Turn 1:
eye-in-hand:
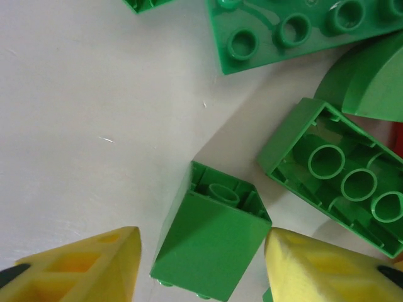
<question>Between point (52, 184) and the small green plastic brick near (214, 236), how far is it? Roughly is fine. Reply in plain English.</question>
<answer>Estimated: 8 centimeters.</answer>
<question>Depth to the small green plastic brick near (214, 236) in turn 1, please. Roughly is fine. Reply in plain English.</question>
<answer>It's roughly 9 centimeters from the lens.</answer>
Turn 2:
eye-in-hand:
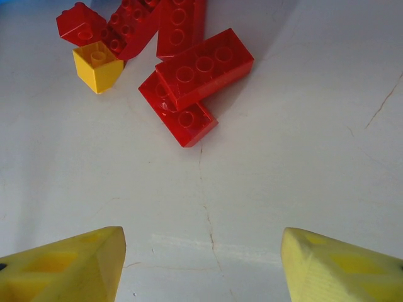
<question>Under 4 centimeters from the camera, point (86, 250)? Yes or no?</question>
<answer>No.</answer>
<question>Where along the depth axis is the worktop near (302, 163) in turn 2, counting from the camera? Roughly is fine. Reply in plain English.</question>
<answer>The depth is 18 centimeters.</answer>
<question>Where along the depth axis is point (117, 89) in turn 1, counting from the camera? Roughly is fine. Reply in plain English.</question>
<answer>Looks like 10 centimeters.</answer>
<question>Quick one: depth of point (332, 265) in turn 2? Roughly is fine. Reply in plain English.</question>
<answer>Roughly 6 centimeters.</answer>
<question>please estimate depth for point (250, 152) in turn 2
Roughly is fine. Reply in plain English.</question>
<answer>It's 20 centimeters away.</answer>
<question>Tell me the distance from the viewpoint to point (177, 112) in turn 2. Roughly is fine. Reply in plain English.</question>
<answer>Point (177, 112) in turn 2 sits about 20 centimeters away.</answer>
